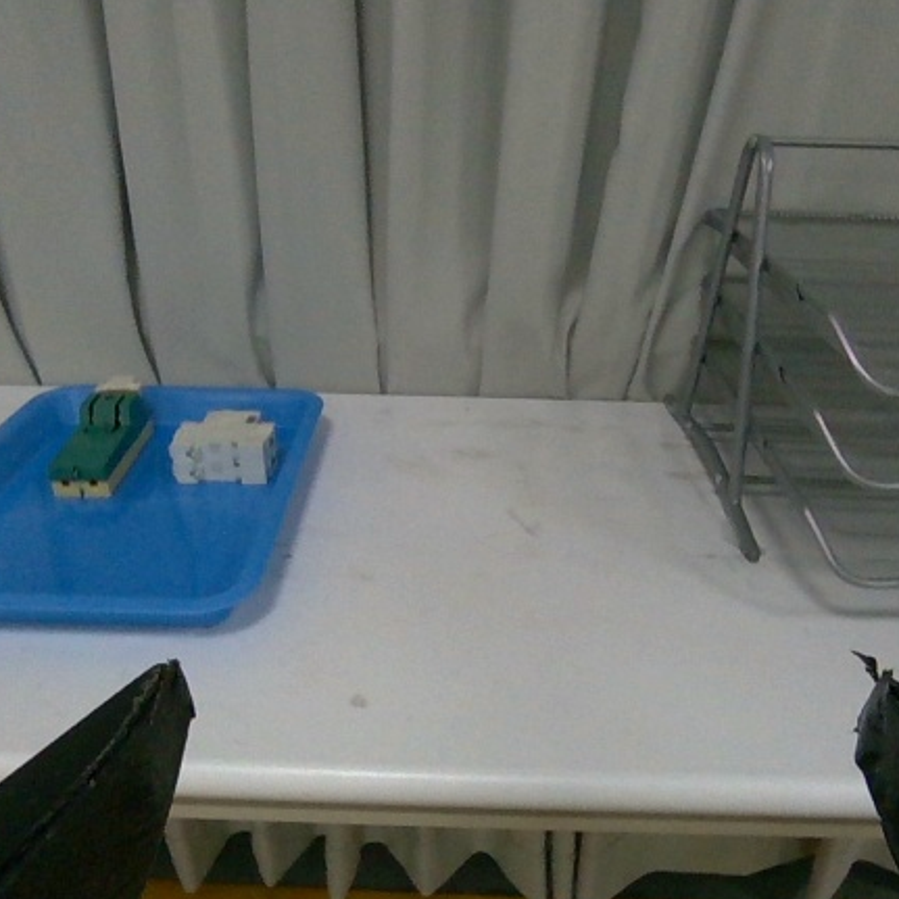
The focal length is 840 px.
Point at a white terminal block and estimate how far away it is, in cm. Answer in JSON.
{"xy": [224, 447], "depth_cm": 64.5}
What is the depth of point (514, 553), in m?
0.585
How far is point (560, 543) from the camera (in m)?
0.596
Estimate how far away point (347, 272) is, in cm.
71.3
